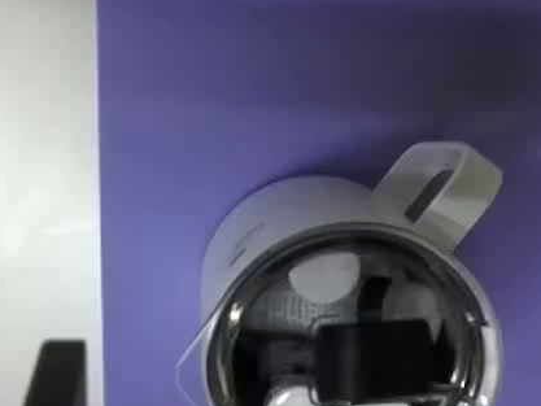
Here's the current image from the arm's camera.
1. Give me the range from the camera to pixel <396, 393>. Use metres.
That's 0.284 metres.
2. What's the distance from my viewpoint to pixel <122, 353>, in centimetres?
I'd say 37.4 centimetres.
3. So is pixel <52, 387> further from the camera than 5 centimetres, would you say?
Yes.
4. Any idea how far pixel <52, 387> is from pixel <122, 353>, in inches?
9.6 inches or so.
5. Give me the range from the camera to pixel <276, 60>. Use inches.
It's about 14.1 inches away.
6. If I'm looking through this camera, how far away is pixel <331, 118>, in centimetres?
36.5 centimetres.
